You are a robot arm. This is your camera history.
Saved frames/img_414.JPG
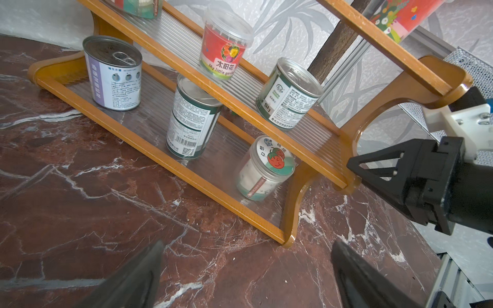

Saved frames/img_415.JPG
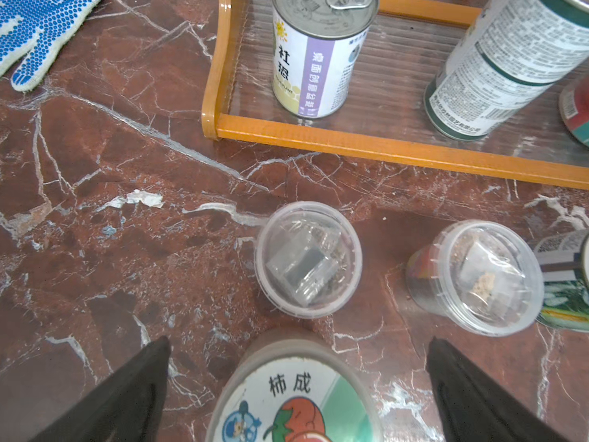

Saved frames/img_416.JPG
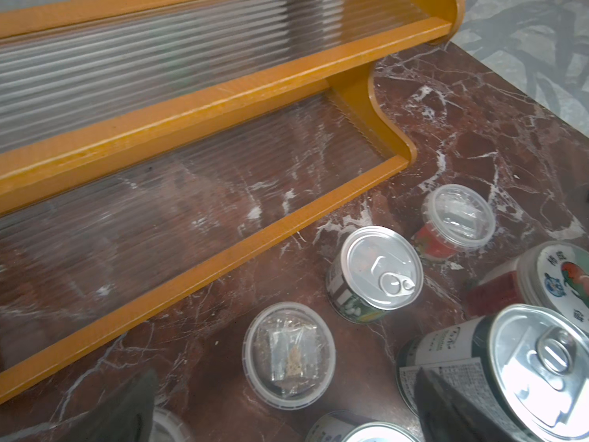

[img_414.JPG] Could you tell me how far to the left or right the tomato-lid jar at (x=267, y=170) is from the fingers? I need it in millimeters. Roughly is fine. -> 34 mm right
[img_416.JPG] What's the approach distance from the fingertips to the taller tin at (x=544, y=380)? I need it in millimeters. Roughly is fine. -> Around 40 mm
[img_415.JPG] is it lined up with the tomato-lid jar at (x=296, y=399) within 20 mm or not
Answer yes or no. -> No
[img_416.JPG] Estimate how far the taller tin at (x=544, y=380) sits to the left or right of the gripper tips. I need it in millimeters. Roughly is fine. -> 154 mm right
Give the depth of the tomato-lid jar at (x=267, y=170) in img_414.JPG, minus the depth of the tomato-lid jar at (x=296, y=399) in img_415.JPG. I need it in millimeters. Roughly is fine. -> 144 mm
